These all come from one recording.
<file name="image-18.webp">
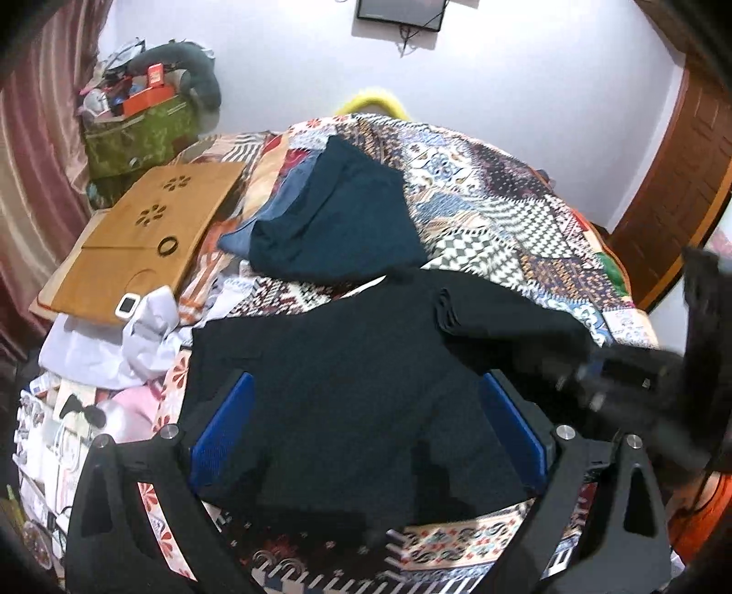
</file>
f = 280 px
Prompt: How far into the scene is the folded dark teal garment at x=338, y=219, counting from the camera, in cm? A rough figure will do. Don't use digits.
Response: Forty-three centimetres.

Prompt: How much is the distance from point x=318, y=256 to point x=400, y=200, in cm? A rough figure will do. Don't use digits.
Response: Twenty-four centimetres.

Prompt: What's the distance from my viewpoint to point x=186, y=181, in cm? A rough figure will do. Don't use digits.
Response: Fifty-five centimetres.

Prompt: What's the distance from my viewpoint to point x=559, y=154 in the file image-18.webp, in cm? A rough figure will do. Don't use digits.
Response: One hundred thirty-six centimetres.

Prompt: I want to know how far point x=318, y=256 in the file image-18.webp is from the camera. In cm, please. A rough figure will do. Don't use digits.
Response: Thirty-eight centimetres.

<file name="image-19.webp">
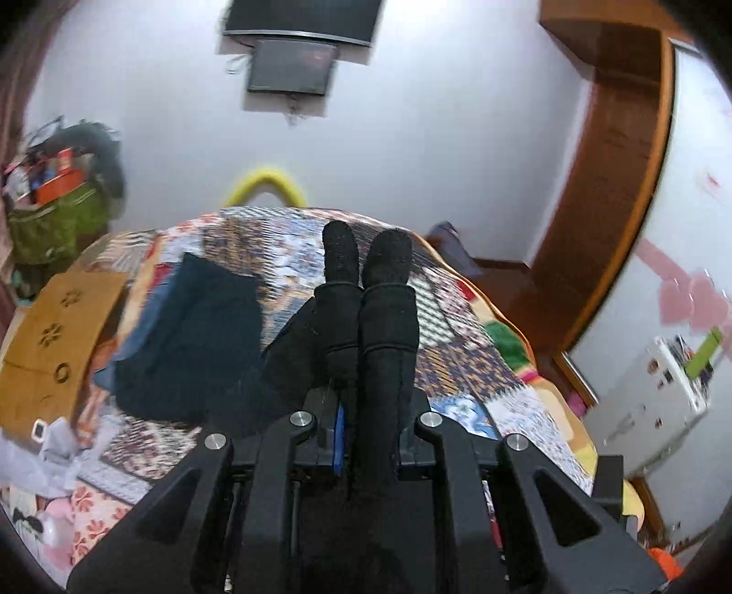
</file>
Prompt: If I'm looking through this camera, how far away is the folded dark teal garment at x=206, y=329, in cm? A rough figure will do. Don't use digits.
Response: Forty-two centimetres.

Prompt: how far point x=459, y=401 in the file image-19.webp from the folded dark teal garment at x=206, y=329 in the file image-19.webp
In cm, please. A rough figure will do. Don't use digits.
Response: Forty-four centimetres.

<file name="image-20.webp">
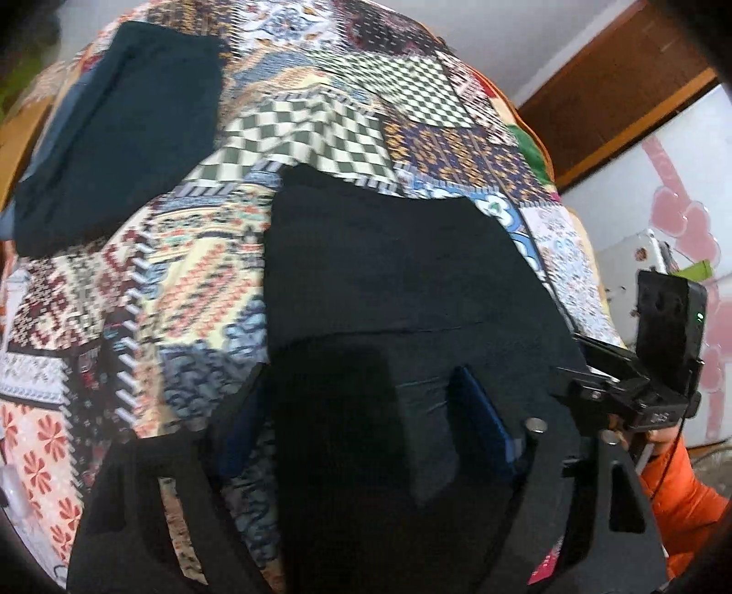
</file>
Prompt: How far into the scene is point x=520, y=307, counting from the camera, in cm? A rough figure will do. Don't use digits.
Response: Eighteen centimetres.

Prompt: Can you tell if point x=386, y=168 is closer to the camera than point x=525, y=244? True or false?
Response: True.

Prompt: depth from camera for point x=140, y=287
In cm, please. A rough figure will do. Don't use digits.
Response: Twelve centimetres.

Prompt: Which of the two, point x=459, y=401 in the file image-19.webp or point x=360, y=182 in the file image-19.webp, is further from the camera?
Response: Point x=360, y=182 in the file image-19.webp.

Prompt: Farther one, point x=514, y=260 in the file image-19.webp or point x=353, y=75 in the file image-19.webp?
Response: Point x=514, y=260 in the file image-19.webp.

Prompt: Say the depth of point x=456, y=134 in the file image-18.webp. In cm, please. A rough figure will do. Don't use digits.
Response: Seventy-three centimetres.

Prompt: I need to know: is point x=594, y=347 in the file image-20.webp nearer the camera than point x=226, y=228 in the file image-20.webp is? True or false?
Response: False.

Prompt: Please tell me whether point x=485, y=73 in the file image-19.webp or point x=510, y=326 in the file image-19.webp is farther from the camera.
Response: Point x=485, y=73 in the file image-19.webp.

